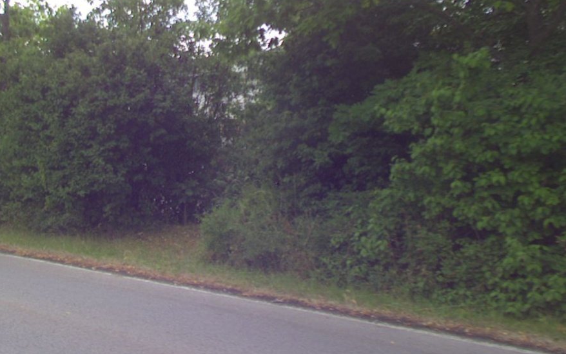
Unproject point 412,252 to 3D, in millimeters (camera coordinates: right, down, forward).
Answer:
(1467, 852, 8006)

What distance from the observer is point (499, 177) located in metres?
7.46

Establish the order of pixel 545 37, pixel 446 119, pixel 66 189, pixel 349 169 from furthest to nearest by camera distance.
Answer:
pixel 66 189 > pixel 545 37 > pixel 349 169 > pixel 446 119

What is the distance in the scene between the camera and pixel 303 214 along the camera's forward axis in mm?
10358

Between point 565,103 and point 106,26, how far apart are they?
12.4 m

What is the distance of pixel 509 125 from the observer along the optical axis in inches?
270

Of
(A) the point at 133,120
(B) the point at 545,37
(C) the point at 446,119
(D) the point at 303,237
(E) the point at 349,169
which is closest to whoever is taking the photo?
(C) the point at 446,119

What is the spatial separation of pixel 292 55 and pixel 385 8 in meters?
2.75

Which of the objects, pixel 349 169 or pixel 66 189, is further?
pixel 66 189

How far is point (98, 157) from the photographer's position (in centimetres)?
1182

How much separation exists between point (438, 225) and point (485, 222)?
26.6 inches

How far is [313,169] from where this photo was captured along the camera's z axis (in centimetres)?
1050

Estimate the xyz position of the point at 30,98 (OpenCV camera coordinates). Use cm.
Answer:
(-519, -157, 1260)

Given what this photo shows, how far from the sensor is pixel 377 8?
9724mm

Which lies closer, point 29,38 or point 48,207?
point 48,207

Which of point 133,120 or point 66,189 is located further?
point 66,189

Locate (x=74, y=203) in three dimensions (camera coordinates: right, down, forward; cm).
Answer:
(-414, 53, 1236)

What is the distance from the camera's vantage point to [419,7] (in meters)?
9.77

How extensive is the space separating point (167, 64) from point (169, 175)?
3.01 metres

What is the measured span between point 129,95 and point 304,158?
4246 millimetres

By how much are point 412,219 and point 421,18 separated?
3.36m

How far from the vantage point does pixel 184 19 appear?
1570 cm

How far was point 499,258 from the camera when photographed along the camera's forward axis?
7264 millimetres
